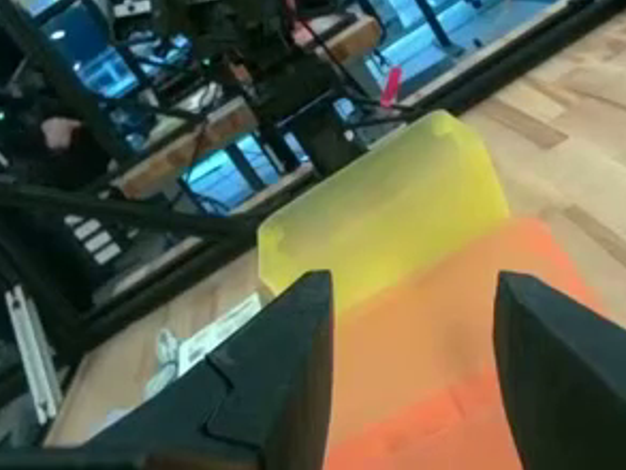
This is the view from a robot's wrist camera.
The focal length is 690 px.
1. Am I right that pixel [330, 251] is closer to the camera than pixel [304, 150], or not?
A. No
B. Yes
B.
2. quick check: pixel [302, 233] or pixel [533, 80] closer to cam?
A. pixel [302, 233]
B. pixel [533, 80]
A.
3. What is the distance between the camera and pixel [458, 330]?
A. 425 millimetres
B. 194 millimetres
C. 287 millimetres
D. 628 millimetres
A.
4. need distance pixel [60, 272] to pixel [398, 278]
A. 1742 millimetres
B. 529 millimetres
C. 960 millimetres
B.
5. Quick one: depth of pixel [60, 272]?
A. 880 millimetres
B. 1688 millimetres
A.
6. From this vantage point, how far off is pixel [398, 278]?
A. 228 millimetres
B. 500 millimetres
B.
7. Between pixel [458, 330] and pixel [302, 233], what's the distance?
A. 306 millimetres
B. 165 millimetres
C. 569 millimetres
B.
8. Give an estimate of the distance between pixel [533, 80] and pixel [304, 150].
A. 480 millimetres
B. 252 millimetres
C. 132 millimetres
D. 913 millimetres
B.
